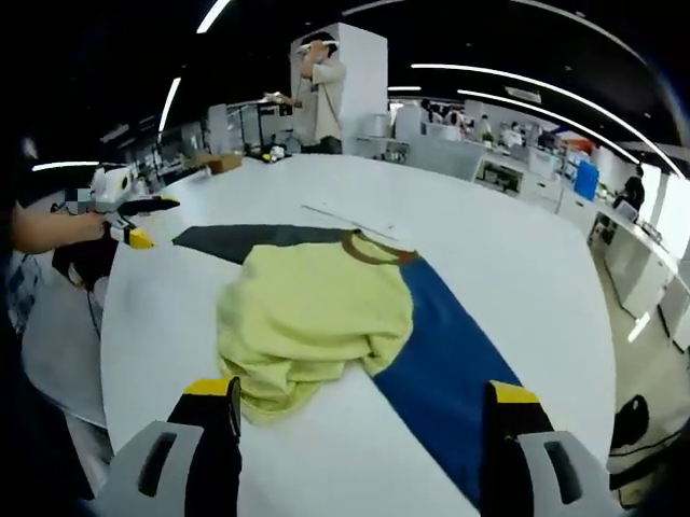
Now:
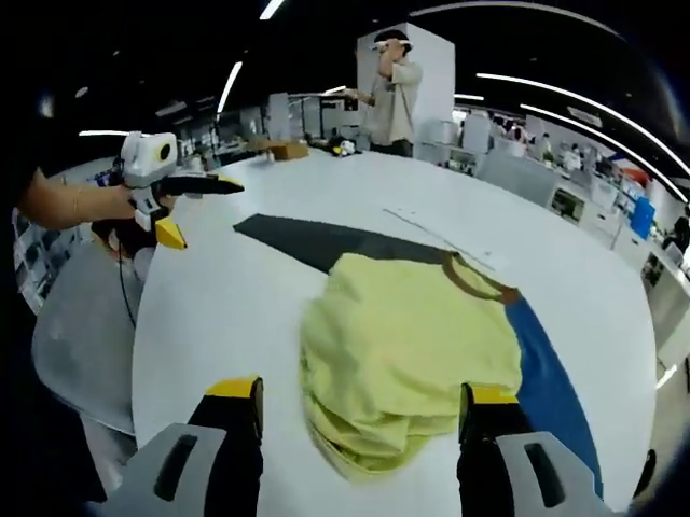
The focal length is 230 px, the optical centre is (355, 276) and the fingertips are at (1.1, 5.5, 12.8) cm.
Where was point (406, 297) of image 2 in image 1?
[305, 273]
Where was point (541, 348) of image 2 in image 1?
[441, 300]
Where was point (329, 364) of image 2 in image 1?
[231, 327]
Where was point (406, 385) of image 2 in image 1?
[295, 338]
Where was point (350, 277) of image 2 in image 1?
[256, 263]
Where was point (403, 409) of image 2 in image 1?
[287, 355]
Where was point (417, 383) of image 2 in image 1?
[305, 337]
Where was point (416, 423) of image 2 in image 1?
[302, 369]
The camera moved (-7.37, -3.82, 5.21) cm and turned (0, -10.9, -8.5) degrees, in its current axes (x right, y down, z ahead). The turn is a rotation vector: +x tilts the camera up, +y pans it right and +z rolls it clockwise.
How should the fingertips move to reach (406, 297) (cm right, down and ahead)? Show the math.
Match in image 1: (305, 273)
Lens distortion: small
With the camera's turn undone = (305, 273) rotated by (0, 10.9, 8.5) degrees = (350, 269)
Parallax in x = 350 − 406 = -56 px
Pixels from centre = 350 − 355 = -5 px
Depth = (focal length × move right − pixels from centre × move ahead) / parallax = (230 × (-7.37) − (-5) × 5.21) / (-56) = (-1695.1 − (-26.05)) / (-56) = -1669.05 / (-56) = 29.8 cm
Right of the camera ≈ 6.8 cm
Down from the camera ≈ 2.9 cm
Offset = (right, down, depth) − fingertips = (6.8, 2.9, 29.8) − (1.1, 5.5, 12.8) = (5.7, -2.6, 17.0) cm
Would closing now pinch that exact spot? no
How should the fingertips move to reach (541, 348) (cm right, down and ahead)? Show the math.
Match in image 1: (441, 300)
Lens distortion: too large to triangulate
Estimated depth ≈ 20.8 cm
Right of the camera ≈ 23.4 cm
Down from the camera ≈ 9.2 cm
Offset = (right, down, depth) − fingertips = (23.4, 9.2, 20.8) − (1.1, 5.5, 12.8) = (22.3, 3.7, 8.0) cm
Would closing now pinch that exact spot? no
